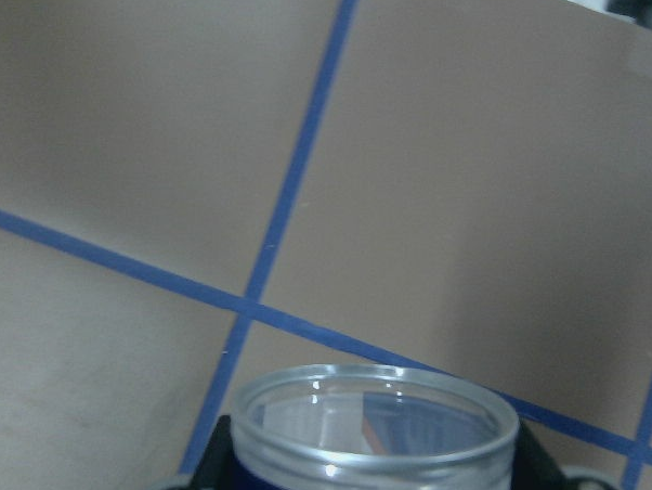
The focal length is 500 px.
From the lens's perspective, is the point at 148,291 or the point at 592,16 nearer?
the point at 148,291

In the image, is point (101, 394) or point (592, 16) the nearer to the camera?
point (101, 394)

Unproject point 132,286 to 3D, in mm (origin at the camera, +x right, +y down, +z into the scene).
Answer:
(-109, 23, 282)

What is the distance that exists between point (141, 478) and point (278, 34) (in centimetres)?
26.3

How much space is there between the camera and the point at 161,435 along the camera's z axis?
0.907 feet

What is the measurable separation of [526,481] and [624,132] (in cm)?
25.1

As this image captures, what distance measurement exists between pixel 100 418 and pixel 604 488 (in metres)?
0.256

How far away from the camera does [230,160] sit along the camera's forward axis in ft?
0.950

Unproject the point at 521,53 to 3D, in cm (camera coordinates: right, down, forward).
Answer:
(11.6, -11.3, 30.0)

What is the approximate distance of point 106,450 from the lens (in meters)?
0.275

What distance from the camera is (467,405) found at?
0.600 ft

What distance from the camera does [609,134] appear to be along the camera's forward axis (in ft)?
0.975

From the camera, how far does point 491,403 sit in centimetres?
19.3

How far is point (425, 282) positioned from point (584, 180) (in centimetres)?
11.2

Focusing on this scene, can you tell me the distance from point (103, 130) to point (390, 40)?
0.174 metres

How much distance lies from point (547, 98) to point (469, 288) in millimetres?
122

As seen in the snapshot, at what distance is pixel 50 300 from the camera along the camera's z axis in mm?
280

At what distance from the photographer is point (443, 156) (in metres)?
0.293

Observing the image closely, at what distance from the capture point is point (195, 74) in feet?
0.961

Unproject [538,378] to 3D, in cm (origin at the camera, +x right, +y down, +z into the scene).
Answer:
(12.1, 7.6, 28.5)
